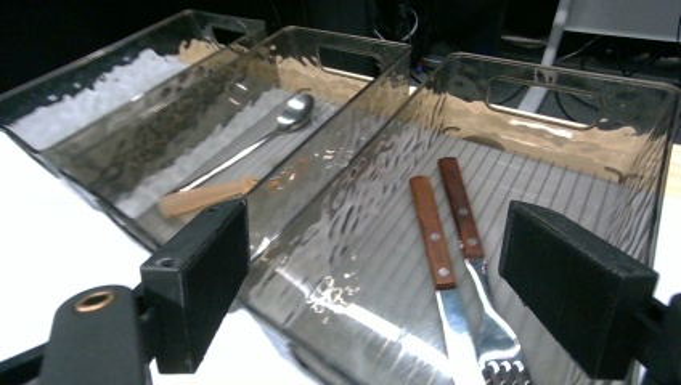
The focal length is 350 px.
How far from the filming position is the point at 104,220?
320 mm

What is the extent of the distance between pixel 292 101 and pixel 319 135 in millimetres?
145

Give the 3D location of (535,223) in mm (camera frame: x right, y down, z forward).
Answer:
(48, 8, 85)

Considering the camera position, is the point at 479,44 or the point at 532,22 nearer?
the point at 479,44

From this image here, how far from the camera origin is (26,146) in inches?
11.42

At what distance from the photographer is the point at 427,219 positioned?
0.255 meters

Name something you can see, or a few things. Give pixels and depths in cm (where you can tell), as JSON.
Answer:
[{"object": "spoon", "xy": [242, 157], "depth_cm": 35.3}, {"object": "utensils", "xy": [432, 236], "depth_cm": 24.6}, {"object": "bin", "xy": [562, 96]}]

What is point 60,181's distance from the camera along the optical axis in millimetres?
372

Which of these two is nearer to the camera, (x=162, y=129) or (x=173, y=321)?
(x=173, y=321)

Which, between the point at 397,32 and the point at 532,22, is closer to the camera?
the point at 397,32

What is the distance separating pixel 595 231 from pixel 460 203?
0.092 metres

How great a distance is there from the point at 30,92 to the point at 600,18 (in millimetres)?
1650

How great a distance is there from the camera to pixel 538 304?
85 millimetres

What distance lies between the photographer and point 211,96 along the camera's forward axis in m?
0.338

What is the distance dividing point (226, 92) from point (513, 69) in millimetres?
261

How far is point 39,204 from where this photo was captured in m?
0.353

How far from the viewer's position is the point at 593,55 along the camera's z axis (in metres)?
1.542

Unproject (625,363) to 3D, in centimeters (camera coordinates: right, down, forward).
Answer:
(5.5, 3.3, 6.7)
